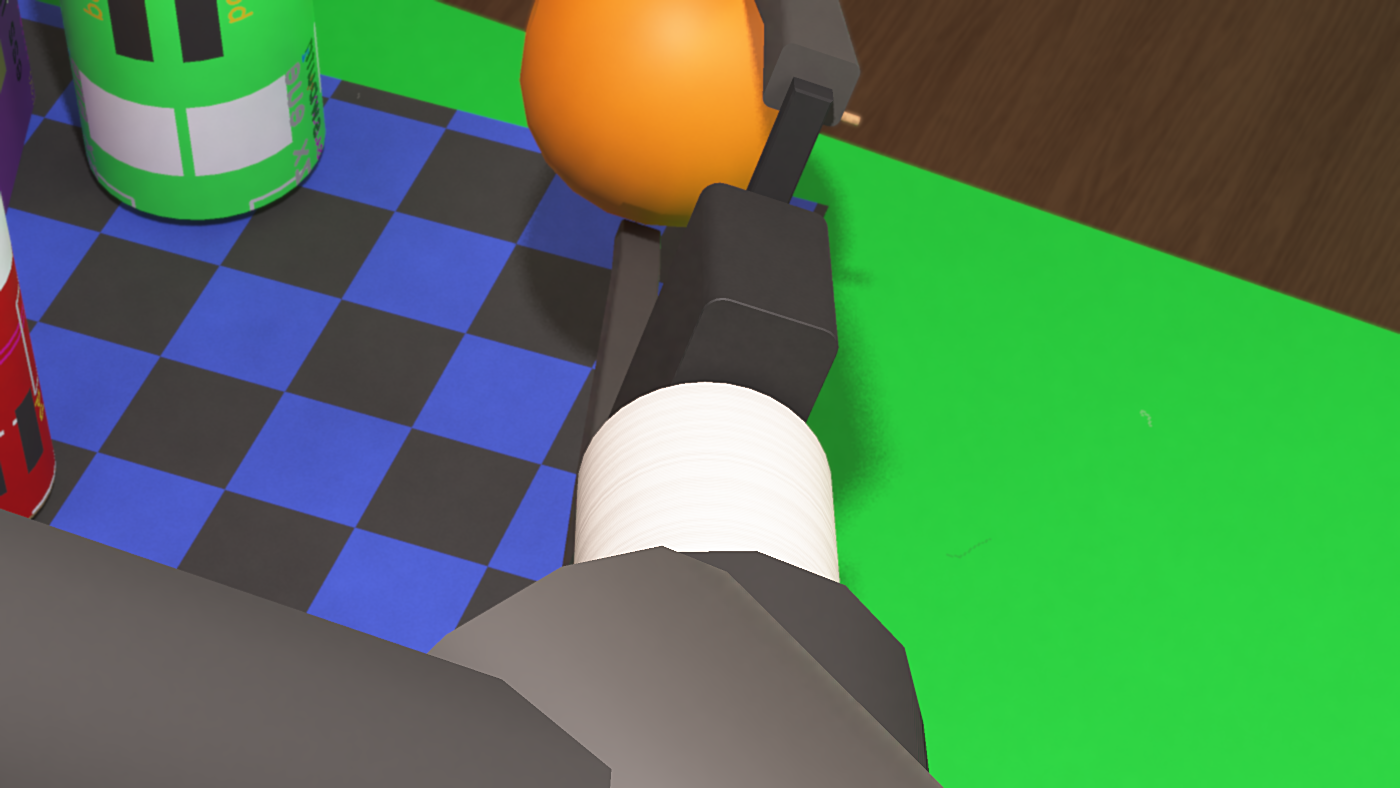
Comparing how far the spot at pixel (993, 33) and the spot at pixel (143, 66) are from the camera, the nearer is the spot at pixel (143, 66).
The spot at pixel (107, 267) is at a depth of 91 centimetres.
From the viewpoint of this photo, the spot at pixel (793, 716) is 47 centimetres away.
